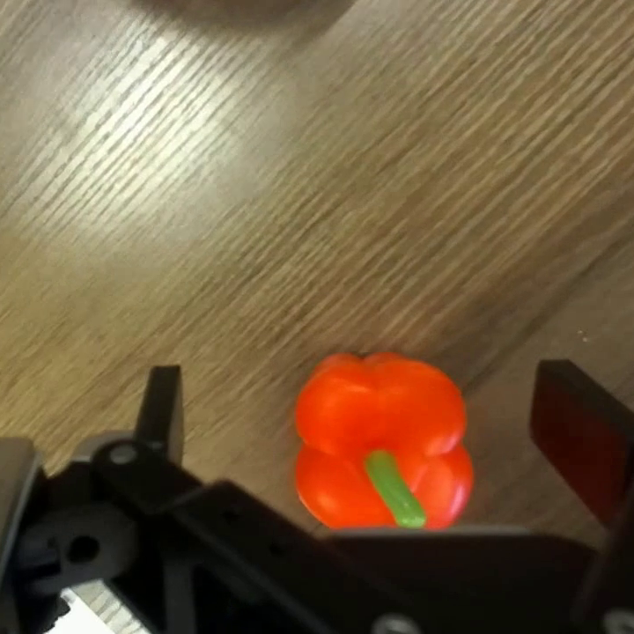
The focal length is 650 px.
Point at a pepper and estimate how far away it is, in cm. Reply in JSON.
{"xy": [383, 463], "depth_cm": 17.4}
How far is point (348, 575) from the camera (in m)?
0.077
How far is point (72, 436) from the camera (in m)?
0.244
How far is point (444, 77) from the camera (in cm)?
19.8
